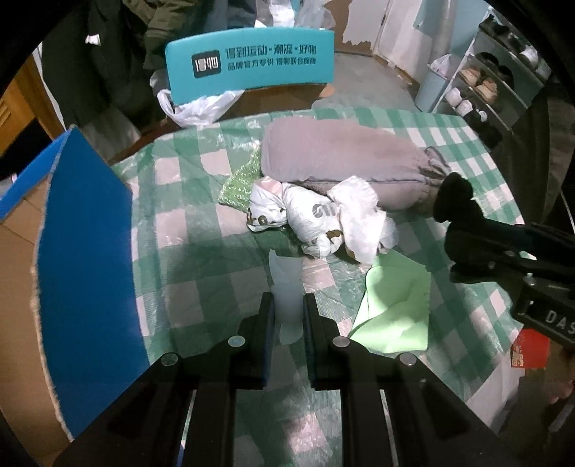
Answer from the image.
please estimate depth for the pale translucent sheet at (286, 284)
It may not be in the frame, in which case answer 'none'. 117 mm
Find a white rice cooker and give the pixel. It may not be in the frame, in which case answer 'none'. none
